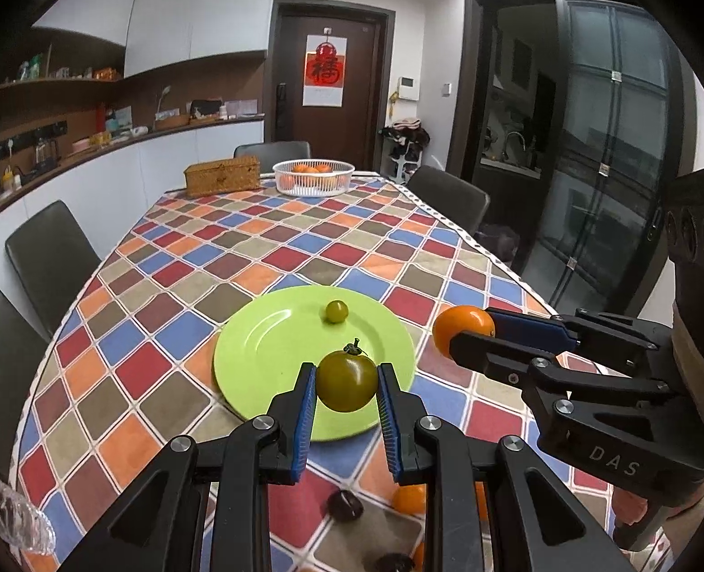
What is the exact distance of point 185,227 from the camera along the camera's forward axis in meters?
0.58

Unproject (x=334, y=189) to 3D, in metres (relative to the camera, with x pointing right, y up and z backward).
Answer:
(-0.055, 0.302, -0.835)

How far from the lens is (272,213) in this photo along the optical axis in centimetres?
66.2

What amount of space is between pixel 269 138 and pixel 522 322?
218.6 cm

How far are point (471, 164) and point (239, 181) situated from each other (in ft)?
5.38

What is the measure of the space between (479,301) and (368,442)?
303 mm

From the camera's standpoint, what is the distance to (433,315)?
1.266ft

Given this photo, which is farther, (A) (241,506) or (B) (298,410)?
(B) (298,410)

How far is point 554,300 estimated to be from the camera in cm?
119.0

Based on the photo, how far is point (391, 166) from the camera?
2161mm

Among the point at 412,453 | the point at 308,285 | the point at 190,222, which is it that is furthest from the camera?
the point at 190,222

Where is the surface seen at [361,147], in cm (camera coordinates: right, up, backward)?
(8.8, 125.6, -230.0)

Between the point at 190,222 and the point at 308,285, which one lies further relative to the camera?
the point at 190,222

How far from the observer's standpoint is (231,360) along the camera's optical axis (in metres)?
0.27

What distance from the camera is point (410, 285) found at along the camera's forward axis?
44.3 cm

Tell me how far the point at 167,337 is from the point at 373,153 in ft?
7.61

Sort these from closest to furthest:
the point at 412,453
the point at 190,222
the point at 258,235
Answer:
the point at 412,453
the point at 258,235
the point at 190,222

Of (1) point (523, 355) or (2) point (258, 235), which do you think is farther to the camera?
(2) point (258, 235)

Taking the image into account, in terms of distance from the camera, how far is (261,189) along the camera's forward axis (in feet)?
2.78

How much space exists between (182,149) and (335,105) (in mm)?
1292

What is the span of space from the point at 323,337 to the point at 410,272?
22.1 cm

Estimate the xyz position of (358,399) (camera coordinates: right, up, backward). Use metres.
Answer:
(0.003, -0.047, -0.110)

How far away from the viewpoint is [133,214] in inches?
52.47
